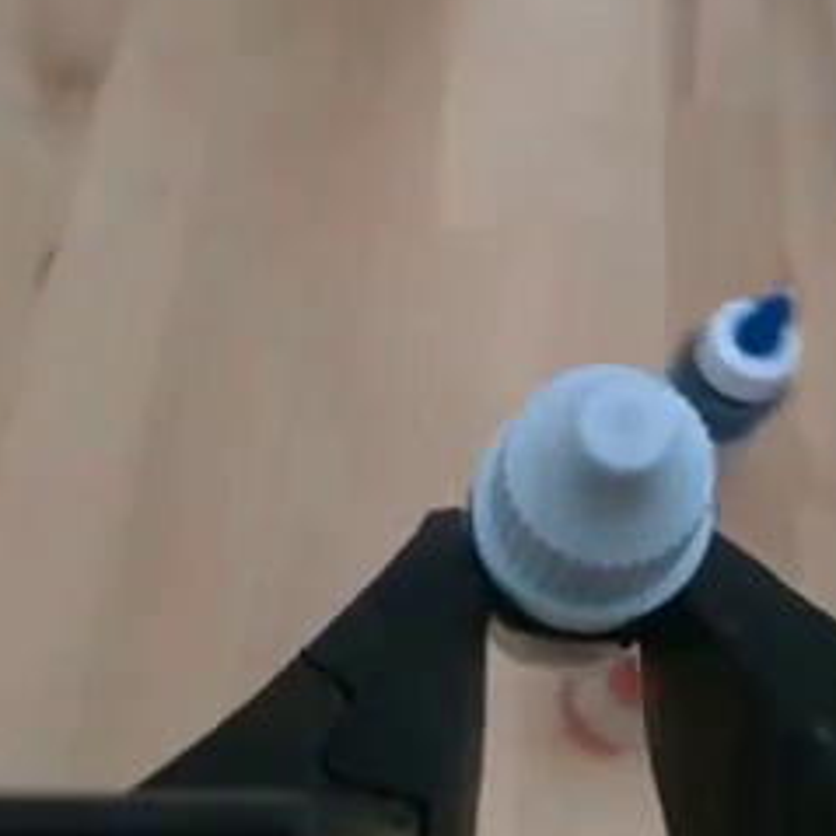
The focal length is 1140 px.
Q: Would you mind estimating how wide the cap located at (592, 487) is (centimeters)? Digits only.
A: 1.8
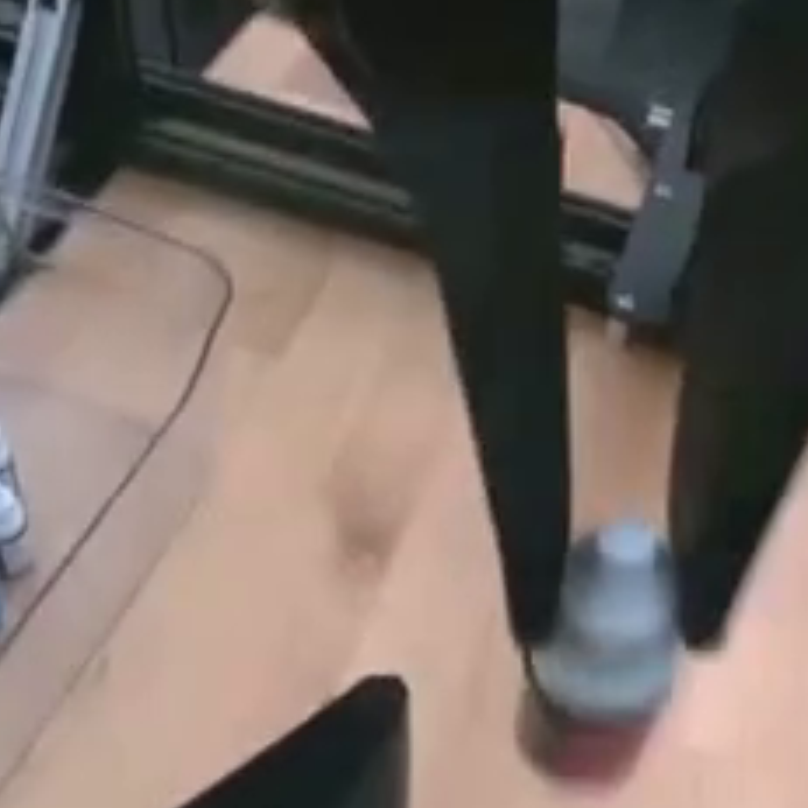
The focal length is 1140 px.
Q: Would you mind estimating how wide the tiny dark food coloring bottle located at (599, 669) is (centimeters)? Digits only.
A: 1.5
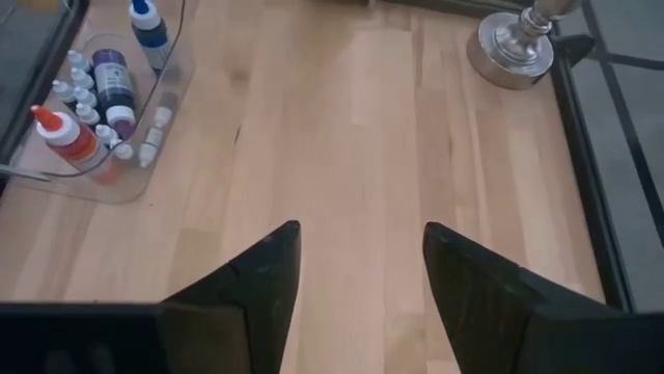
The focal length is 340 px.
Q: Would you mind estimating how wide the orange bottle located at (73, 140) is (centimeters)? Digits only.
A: 3.7
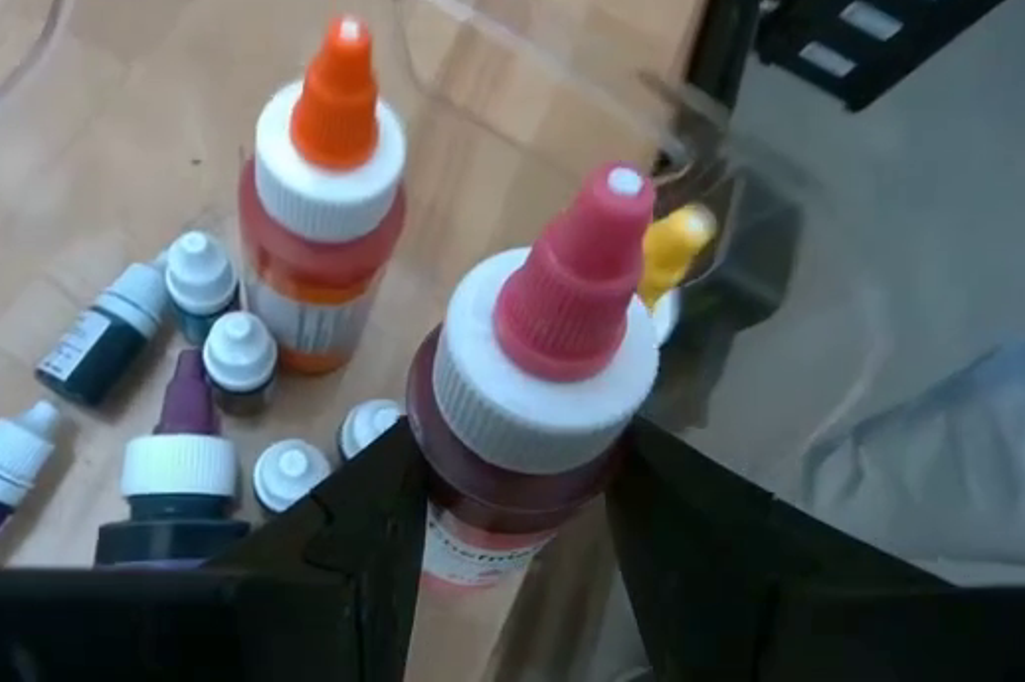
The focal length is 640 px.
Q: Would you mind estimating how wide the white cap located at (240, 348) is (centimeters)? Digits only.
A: 1.7
